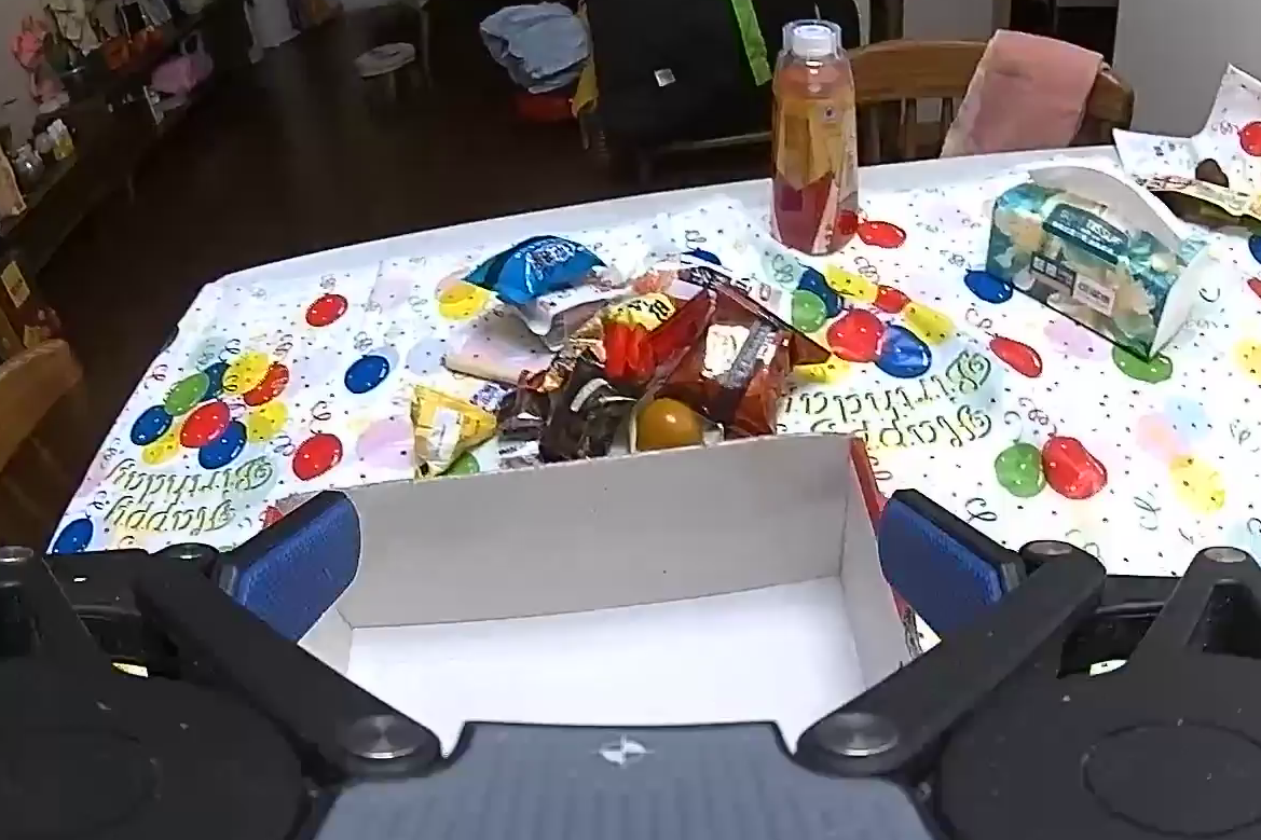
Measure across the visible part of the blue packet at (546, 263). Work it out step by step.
True span ≈ 7.9 cm
Endpoints: (486, 288), (584, 248)
Span in the image = √((584 − 486)² + (288 − 248)²) = 106 px
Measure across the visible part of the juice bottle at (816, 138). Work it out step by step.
True span ≈ 6.6 cm
Endpoints: (772, 138), (855, 138)
Span in the image = 855 − 772 = 83 px
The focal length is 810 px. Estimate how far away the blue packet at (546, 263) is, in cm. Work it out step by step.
Depth = focal length × true span / span in the image = 810 × 7.9 / 106 = 60.4 cm
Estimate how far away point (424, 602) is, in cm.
40.3
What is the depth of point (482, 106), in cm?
299.4
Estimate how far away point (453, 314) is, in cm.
65.2
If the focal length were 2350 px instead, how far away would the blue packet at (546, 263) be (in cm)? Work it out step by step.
Depth = focal length × true span / span in the image = 2350 × 7.9 / 106 = 175.1 cm
